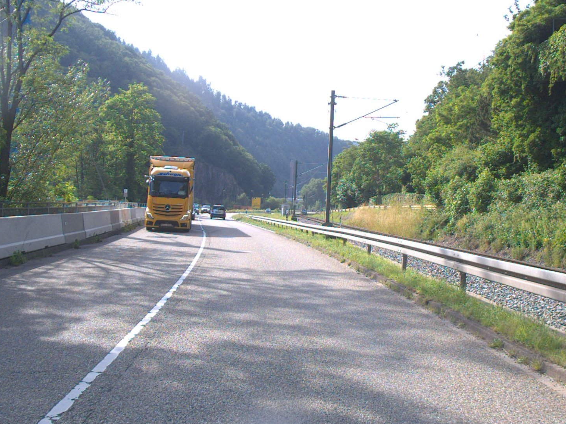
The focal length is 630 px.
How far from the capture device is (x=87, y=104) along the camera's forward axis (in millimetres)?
26394

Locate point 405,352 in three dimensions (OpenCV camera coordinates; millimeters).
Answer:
(1331, 1453, 6834)

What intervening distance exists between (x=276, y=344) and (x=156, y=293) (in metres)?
4.70

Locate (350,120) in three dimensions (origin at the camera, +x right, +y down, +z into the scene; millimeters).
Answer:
(3746, -4857, 34923)

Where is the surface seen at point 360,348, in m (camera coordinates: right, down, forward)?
(0.86, 1.44, 6.97)

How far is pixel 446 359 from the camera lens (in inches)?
255

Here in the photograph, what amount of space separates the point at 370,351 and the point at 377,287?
5.91m

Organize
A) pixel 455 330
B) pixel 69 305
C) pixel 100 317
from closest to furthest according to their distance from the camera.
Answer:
pixel 455 330 → pixel 100 317 → pixel 69 305

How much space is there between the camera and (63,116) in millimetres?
24032

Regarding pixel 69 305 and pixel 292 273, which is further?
pixel 292 273

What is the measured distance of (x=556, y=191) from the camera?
22.6m

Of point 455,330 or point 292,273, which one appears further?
point 292,273

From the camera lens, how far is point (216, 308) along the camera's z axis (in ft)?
31.6

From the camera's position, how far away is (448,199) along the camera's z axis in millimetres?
34038

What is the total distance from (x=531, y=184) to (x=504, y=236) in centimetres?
231

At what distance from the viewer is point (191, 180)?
37551 mm

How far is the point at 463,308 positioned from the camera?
8.97m

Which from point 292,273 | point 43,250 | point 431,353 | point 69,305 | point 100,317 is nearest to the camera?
point 431,353

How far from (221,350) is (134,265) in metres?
9.97

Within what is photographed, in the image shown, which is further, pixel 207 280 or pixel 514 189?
pixel 514 189

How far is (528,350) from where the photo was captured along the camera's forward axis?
21.6 feet

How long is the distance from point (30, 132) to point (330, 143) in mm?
16379

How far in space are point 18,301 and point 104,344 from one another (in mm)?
3713
